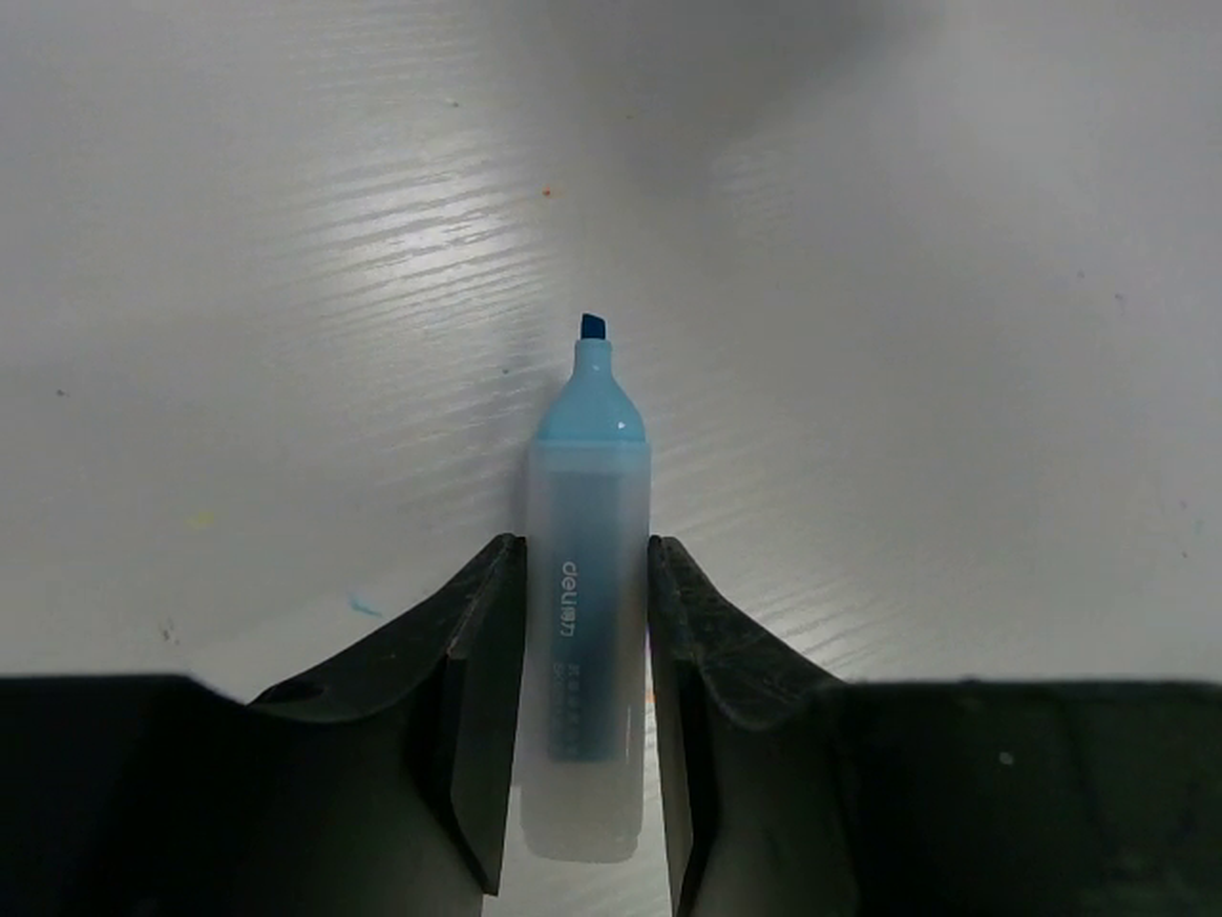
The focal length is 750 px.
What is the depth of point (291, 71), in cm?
15.3
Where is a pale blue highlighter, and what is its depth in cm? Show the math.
Pixel: (587, 507)
Endpoints: (578, 812), (595, 315)
Apparent size = √((595 - 578)² + (812 - 315)²) = 497 px
Physical size ≈ 9.6 cm
Distance from the camera = focal length · physical size / apparent size = 750 · 9.6 / 497 = 14.5 cm
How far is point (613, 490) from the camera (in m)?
0.143
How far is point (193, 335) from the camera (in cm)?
14.5
